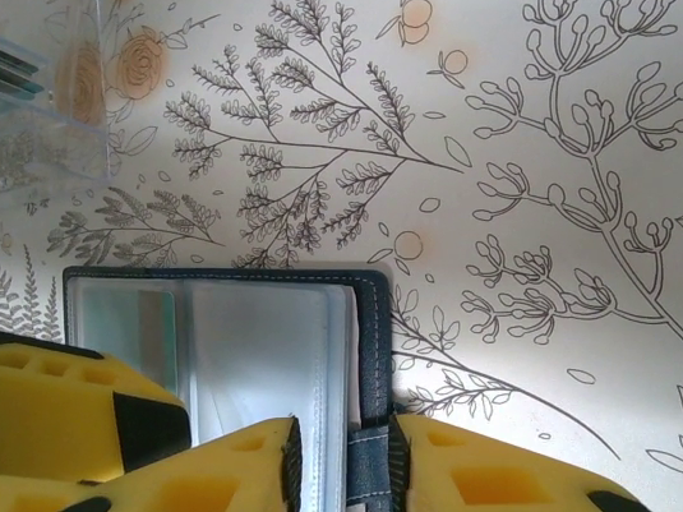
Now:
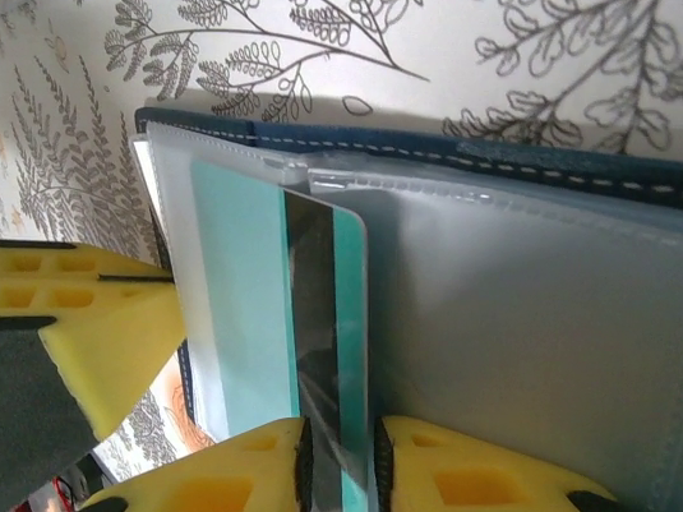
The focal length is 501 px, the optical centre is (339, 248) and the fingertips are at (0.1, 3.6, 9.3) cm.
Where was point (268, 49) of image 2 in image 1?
[155, 236]
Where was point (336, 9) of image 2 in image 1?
[187, 220]
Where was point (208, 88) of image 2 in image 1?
[120, 257]
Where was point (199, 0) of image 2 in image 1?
[118, 215]
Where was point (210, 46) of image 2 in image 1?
[122, 236]
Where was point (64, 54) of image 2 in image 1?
[9, 244]
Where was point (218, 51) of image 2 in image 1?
[127, 238]
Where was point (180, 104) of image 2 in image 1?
[100, 266]
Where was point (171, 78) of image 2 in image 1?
[96, 253]
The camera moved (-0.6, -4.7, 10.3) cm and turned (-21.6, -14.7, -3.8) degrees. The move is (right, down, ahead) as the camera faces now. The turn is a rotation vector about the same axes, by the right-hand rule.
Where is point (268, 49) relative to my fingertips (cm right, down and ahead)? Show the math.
In image 1: (155, 236)
Lens distortion: small, but the point shifts too little to triangulate reliably
Depth ≈ 9.6 cm
Right of the camera = (x - centre x) · depth / focal length = (268 - 339) · 9.6 / 501 = -1.4 cm
Down from the camera = (y - centre y) · depth / focal length = (49 - 248) · 9.6 / 501 = -3.8 cm
From the fingertips = (right, down, depth) - fingertips = (-1.4, -3.8, 9.6) - (0.1, 3.6, 9.3) = (-1.5, -7.4, 0.3) cm
Between the fingers? no
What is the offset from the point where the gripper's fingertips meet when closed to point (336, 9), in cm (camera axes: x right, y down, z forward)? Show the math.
In image 1: (187, 220)
Lens distortion: small, but the point shifts too little to triangulate reliably
Depth ≈ 8.2 cm
Right of the camera = (x - centre x) · depth / focal length = (336 - 339) · 8.2 / 501 = 0.0 cm
Down from the camera = (y - centre y) · depth / focal length = (9 - 248) · 8.2 / 501 = -3.9 cm
From the fingertips = (right, down, depth) - fingertips = (0.0, -3.9, 8.2) - (0.1, 3.6, 9.3) = (-0.1, -7.5, -1.1) cm
Between the fingers? no
